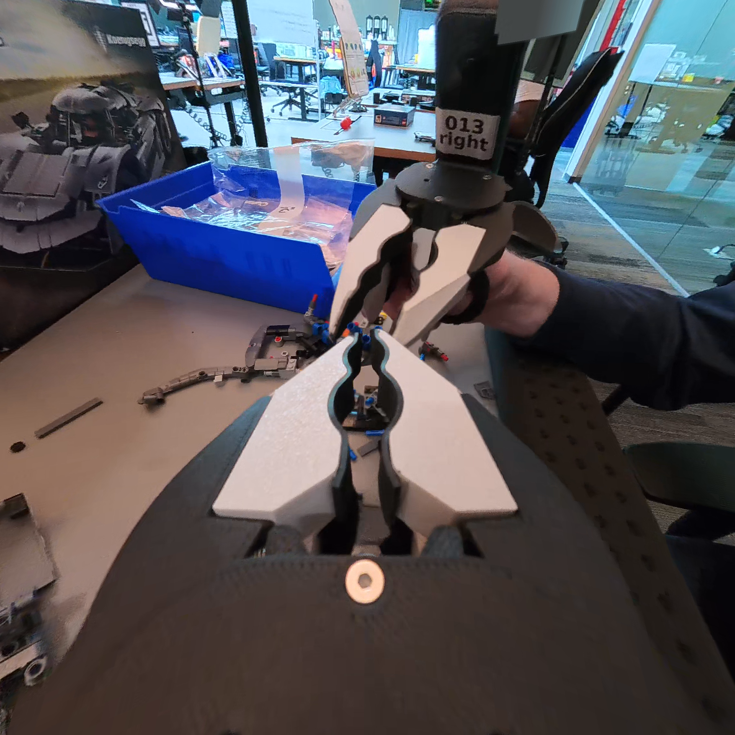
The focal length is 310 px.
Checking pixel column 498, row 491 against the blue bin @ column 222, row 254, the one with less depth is pixel column 498, row 491.
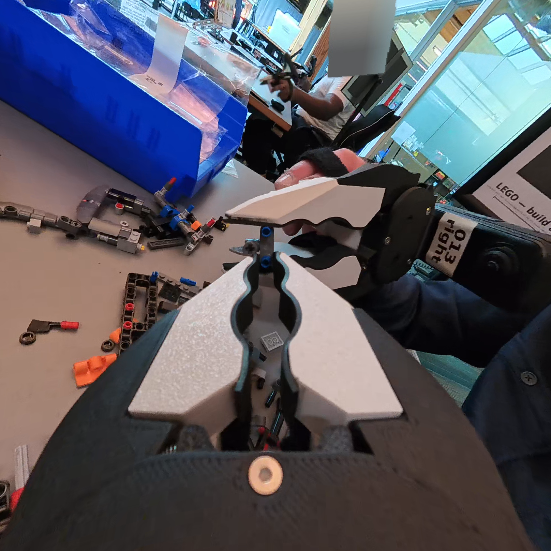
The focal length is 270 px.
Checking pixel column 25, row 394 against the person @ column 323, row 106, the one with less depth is pixel column 25, row 394.
